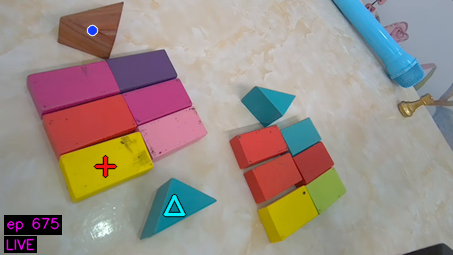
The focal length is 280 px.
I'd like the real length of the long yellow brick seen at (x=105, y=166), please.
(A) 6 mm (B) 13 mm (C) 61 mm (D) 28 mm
(C)
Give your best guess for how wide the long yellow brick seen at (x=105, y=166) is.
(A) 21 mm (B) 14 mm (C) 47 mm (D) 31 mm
(D)
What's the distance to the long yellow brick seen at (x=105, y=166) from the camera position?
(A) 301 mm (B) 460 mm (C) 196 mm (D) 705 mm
(C)
